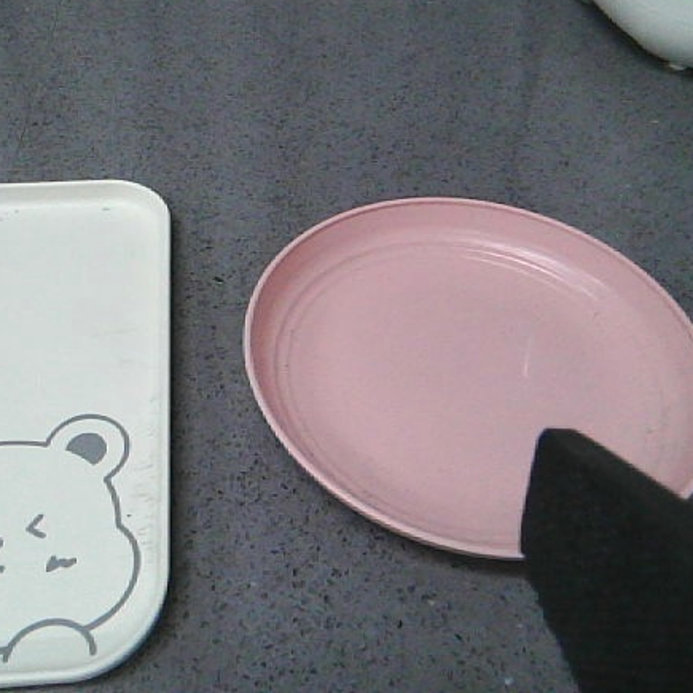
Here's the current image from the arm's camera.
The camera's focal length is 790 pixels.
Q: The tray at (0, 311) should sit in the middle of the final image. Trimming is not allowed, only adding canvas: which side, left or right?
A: Left
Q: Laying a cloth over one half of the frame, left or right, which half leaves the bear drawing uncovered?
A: Right
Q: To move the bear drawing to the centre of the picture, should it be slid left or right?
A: Right
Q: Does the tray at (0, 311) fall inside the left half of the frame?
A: Yes
